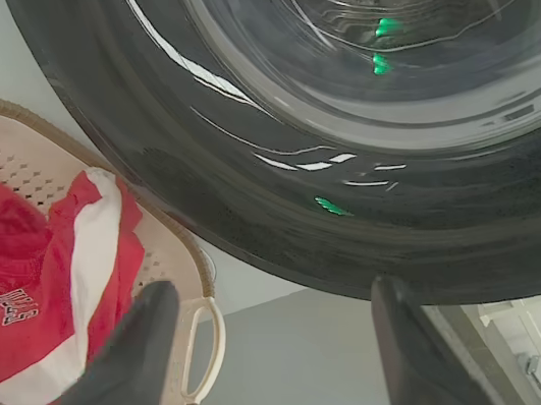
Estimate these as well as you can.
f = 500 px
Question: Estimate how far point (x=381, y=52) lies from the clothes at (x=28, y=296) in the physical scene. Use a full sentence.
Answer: A straight line from the clothes at (x=28, y=296) to point (x=381, y=52) would be 348 millimeters long.

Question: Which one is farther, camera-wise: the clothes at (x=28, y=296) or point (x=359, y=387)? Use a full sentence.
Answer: In this photo, of the clothes at (x=28, y=296) and point (x=359, y=387), the more distant one is point (x=359, y=387).

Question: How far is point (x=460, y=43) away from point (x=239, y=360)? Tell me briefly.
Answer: The distance separating point (x=460, y=43) and point (x=239, y=360) is roughly 551 millimeters.

